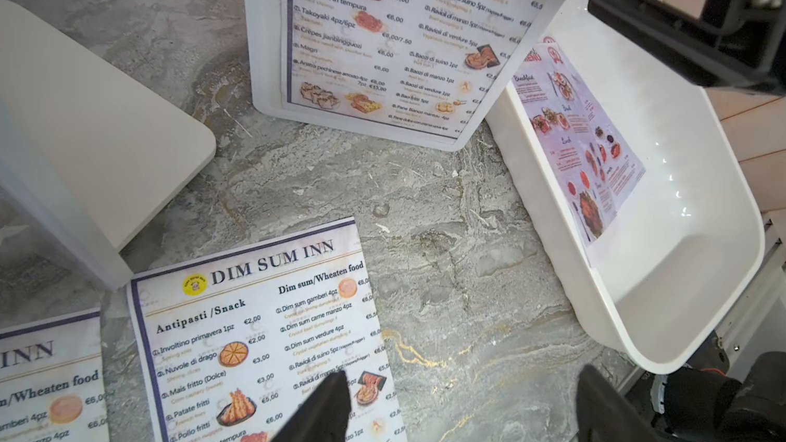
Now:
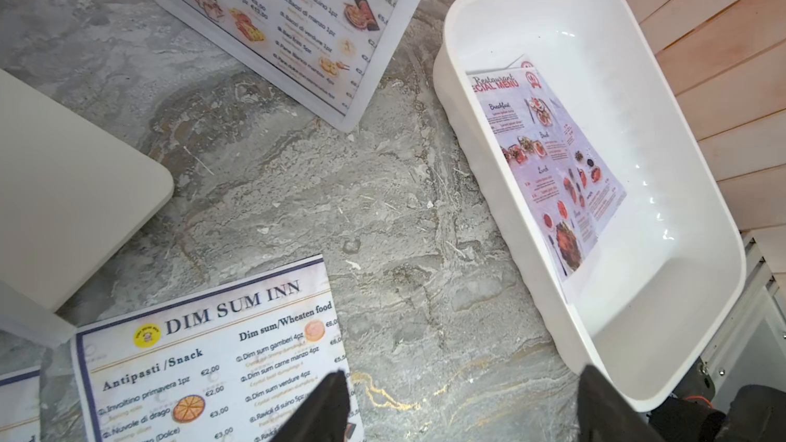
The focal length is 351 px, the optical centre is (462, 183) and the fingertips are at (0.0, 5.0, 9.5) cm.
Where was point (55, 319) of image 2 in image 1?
[120, 262]
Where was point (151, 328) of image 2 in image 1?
[198, 278]
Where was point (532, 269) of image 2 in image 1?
[554, 236]
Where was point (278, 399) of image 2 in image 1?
[314, 350]
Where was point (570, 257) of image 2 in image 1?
[593, 225]
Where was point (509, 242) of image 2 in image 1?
[532, 212]
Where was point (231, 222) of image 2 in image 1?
[269, 183]
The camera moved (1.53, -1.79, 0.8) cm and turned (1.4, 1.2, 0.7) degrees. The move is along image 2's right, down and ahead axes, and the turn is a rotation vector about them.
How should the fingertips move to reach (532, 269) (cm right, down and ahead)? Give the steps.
Match in image 1: (554, 236)
Lens distortion: small, but non-square pixels can throw off triangulation
Depth by eye ≈ 29.5 cm
Right of the camera ≈ 5.9 cm
Down from the camera ≈ 6.7 cm
From the fingertips = (right, down, depth) - fingertips = (5.9, 6.7, 29.5) - (0.0, 5.0, 9.5) = (5.9, 1.7, 20.0) cm
Is that point where the fingertips would close? no
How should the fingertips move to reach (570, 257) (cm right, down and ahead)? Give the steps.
Match in image 1: (593, 225)
Lens distortion: small, but non-square pixels can throw off triangulation
Depth by eye ≈ 33.5 cm
Right of the camera ≈ 10.4 cm
Down from the camera ≈ 6.6 cm
From the fingertips = (right, down, depth) - fingertips = (10.4, 6.6, 33.5) - (0.0, 5.0, 9.5) = (10.4, 1.6, 24.0) cm
Is that point where the fingertips would close? no
